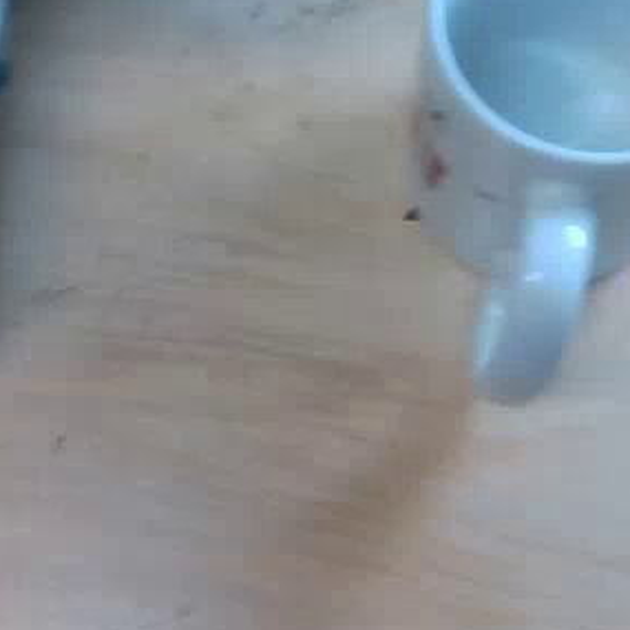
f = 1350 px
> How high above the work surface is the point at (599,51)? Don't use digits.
Two centimetres
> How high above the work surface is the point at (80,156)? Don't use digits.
Zero centimetres
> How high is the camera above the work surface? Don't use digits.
Thirty-eight centimetres
